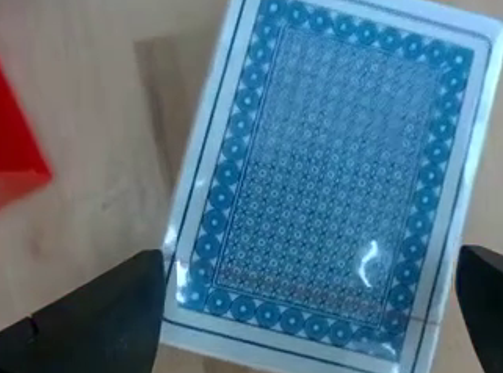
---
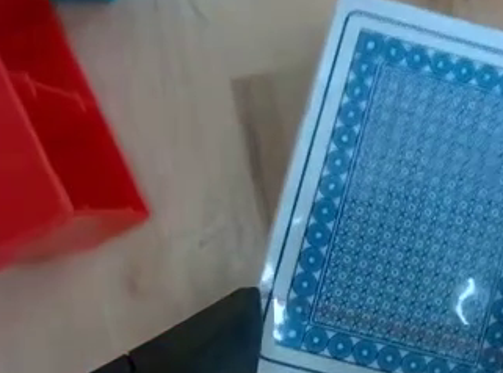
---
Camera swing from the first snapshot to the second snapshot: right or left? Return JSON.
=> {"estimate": "left"}
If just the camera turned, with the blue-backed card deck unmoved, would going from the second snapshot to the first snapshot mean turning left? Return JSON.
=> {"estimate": "no"}
